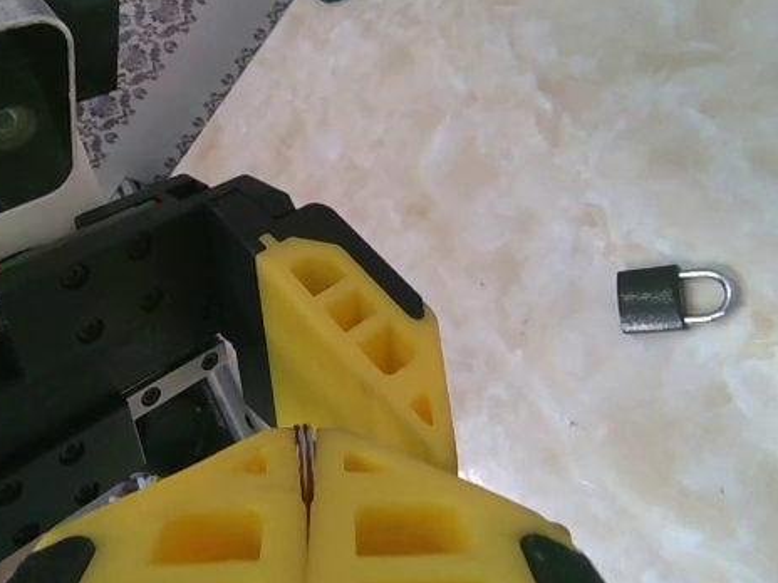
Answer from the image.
Query: To be horizontally centred in the wrist-camera photo, does the small dark lock need to move right or left?
Result: left
Query: For grasp planning: is the width of the small dark lock more than 0.6 inches?
Result: yes
